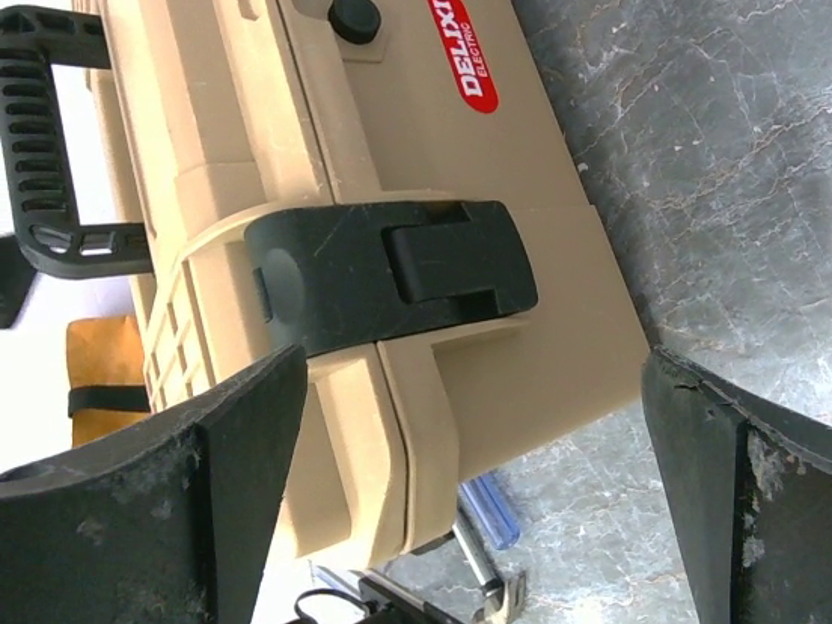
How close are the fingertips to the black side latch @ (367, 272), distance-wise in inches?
around 2.6 in

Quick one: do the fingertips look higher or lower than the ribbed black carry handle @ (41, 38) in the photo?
lower

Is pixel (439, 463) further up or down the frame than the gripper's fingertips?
down

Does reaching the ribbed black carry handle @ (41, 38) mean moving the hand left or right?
left

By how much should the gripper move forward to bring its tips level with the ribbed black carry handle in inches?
around 7.8 in

